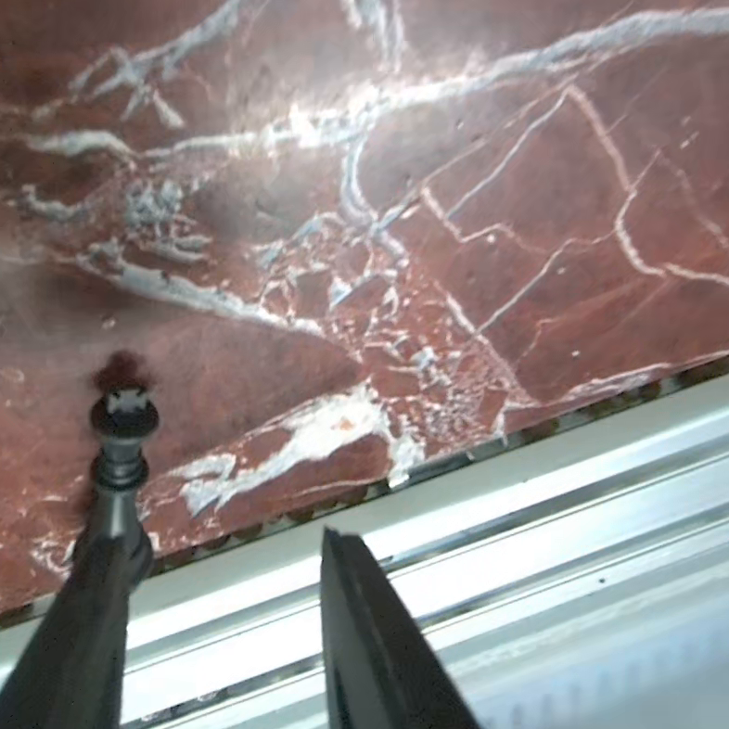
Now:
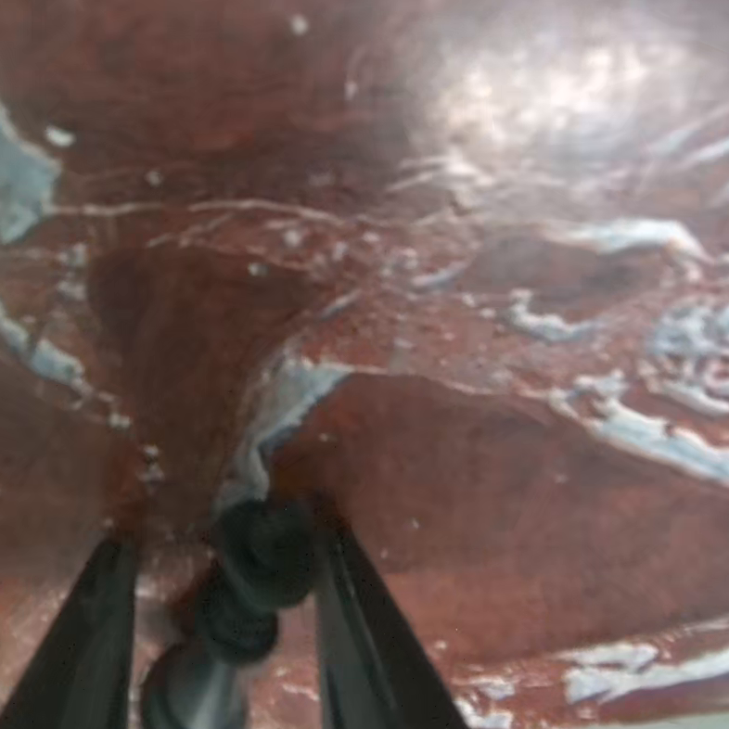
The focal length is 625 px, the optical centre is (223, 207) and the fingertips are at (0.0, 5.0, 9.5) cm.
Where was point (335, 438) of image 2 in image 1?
out of view
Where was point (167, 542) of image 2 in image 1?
out of view
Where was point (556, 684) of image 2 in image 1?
[177, 500]
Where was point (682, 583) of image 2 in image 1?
[228, 397]
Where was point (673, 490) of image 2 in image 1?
[189, 322]
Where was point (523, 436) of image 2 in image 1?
[71, 292]
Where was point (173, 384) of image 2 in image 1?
out of view
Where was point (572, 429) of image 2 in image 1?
[102, 284]
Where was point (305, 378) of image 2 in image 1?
out of view
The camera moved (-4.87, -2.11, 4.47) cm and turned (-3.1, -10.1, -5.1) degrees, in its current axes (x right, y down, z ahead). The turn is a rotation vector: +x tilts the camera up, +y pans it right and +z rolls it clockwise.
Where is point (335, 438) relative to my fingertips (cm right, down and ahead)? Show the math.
Same point in image 1: out of view, so can't triangulate
Estimated depth ≈ 8.3 cm
Right of the camera ≈ 1.5 cm
Down from the camera ≈ 2.9 cm
From the fingertips = (right, down, depth) − fingertips = (1.5, 2.9, 8.3) − (0.0, 5.0, 9.5) = (1.5, -2.1, -1.2) cm
Is that point where the fingertips would close? no
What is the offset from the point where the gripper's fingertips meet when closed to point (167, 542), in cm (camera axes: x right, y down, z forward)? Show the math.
Same point in image 1: out of view, so can't triangulate
Estimated depth ≈ 9.4 cm
Right of the camera ≈ -0.8 cm
Down from the camera ≈ 4.7 cm
From the fingertips = (right, down, depth) − fingertips = (-0.8, 4.7, 9.4) − (0.0, 5.0, 9.5) = (-0.8, -0.3, -0.1) cm
Is that point where the fingertips would close? yes
